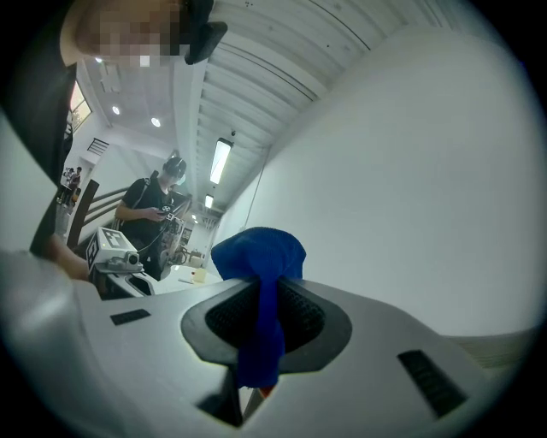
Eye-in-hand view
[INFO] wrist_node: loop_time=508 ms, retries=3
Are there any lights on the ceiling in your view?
Yes

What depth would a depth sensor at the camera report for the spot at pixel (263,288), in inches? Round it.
4

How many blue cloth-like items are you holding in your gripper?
One

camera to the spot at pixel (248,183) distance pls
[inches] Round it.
87

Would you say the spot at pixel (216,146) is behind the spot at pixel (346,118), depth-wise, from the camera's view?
yes

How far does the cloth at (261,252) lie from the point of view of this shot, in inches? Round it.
4

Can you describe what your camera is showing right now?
A fisheye view of a white-walled room shows a blue cloth-like item at my gripper, a person close by on the left, and another person in dark clothes standing further back holding a device.

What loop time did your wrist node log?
508 ms

